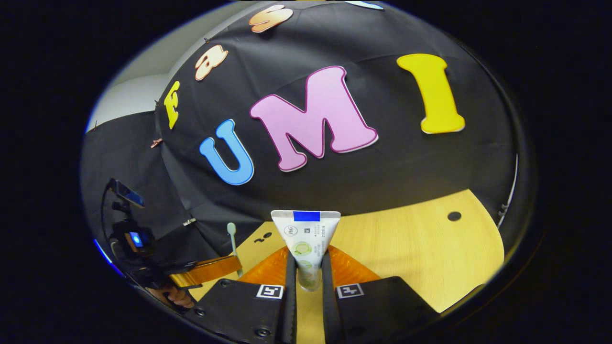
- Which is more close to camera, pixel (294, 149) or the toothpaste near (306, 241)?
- The toothpaste near (306, 241)
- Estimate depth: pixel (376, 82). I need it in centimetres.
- 30.4 centimetres
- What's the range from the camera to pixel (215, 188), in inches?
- 30.9 inches
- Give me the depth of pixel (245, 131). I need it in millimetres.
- 507 millimetres
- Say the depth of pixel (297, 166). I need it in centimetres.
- 52.3 centimetres
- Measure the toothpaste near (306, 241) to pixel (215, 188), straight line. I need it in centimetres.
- 86.1 centimetres
